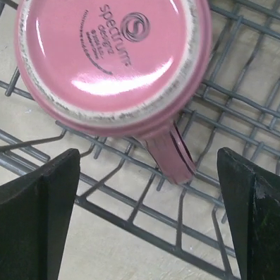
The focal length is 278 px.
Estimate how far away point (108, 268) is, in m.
0.25
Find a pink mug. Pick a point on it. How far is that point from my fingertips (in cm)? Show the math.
Where the fingertips would meet: pixel (147, 153), depth ≈ 15.0 cm
Pink mug: pixel (113, 35), depth ≈ 11.5 cm
Forward = object depth − fingertip depth = 11.5 − 15.0 = -3.5 cm
Right of the fingertips ≈ -1.4 cm
Down from the fingertips ≈ -5.2 cm
Straight-line distance = √(forward² + right² + down²) = √((-3.5)² + (-1.4)² + (-5.2)²) = 6.4 cm
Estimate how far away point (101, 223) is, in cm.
25.1
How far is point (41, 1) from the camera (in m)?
0.12
